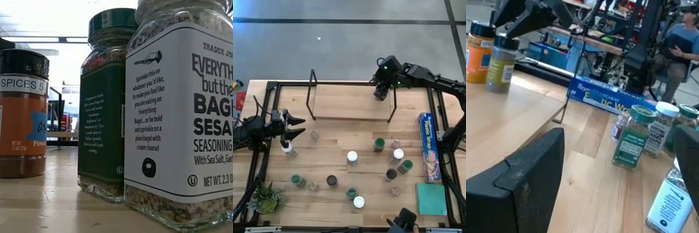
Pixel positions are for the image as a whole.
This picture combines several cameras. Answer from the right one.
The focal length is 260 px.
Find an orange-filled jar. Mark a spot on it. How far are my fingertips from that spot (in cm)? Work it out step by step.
Where the fingertips would meet: pixel (617, 138), depth ≈ 11.0 cm
Orange-filled jar: pixel (479, 52), depth ≈ 47.2 cm
Ahead = object depth - fingertip depth = 47.2 - 11.0 = 36.2 cm
Right of the fingertips ≈ -21.9 cm
Down from the fingertips ≈ -9.3 cm
Total distance = √(ahead² + right² + down²) = √(36.2² + (-21.9)² + (-9.3)²) = 43.3 cm
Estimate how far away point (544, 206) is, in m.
0.080
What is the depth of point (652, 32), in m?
0.684
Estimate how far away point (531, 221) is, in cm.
6.9
